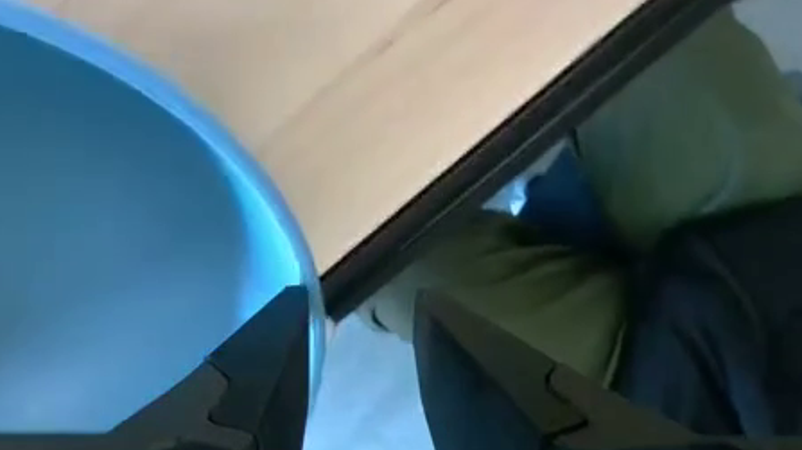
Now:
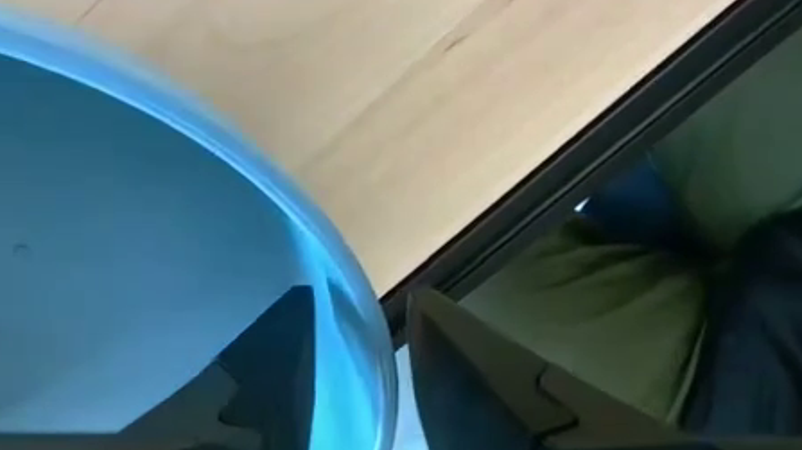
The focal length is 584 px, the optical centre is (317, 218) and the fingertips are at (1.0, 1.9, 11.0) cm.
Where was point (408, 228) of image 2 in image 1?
[348, 206]
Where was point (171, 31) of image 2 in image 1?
[140, 19]
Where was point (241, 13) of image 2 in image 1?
[203, 7]
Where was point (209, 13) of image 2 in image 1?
[175, 4]
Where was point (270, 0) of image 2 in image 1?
out of view
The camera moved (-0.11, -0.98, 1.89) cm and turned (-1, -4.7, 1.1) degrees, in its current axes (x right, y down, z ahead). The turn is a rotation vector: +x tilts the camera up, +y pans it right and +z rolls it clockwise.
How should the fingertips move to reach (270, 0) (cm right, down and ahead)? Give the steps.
Same point in image 1: out of view, so can't triangulate
Depth by eye ≈ 13.5 cm
Right of the camera = (x − centre x) × depth ÷ focal length = (270 − 317) × 13.5 ÷ 584 = -1.1 cm
Down from the camera = (y − centre y) × depth ÷ focal length = (0 − 218) × 13.5 ÷ 584 = -5.0 cm
Offset = (right, down, depth) − fingertips = (-1.1, -5.0, 13.5) − (1.0, 1.9, 11.0) = (-2.1, -6.9, 2.5) cm
If I closed now, would that point be between the fingertips? no
